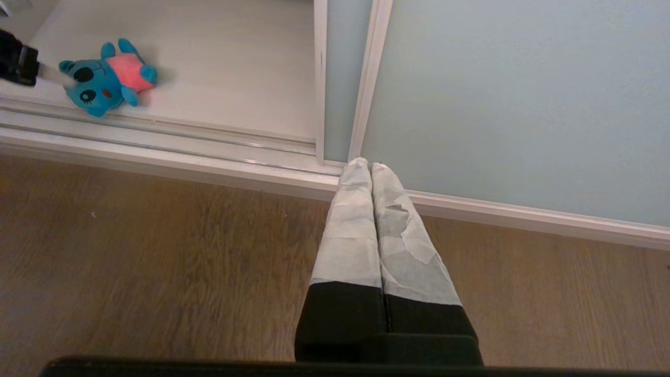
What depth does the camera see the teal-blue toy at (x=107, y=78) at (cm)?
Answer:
Estimated at 65.6cm.
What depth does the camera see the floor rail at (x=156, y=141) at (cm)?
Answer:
Estimated at 69.8cm.
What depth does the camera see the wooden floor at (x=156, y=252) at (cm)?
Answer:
Estimated at 67.1cm.
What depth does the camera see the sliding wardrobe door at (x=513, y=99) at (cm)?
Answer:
Estimated at 40.5cm.
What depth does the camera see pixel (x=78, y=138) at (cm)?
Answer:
Estimated at 69.4cm.
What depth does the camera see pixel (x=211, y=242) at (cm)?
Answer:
Estimated at 68.6cm.
